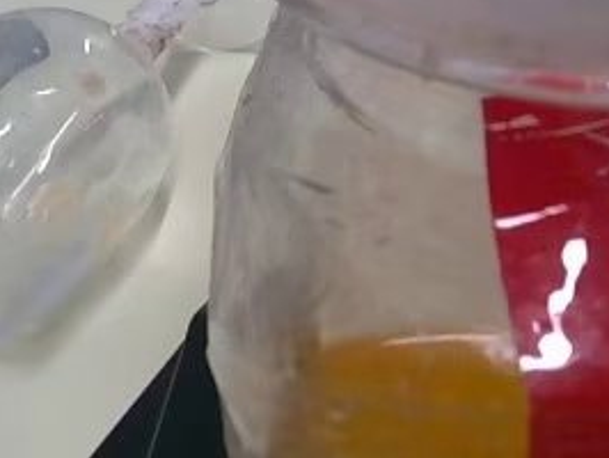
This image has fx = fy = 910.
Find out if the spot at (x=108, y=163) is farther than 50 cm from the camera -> no
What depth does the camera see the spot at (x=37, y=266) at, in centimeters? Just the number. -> 26.1
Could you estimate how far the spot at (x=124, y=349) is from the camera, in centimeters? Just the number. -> 25.1
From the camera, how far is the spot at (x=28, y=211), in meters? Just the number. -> 0.258
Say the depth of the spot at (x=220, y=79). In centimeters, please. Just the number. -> 35.2
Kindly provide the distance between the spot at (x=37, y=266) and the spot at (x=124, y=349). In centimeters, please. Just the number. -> 3.5
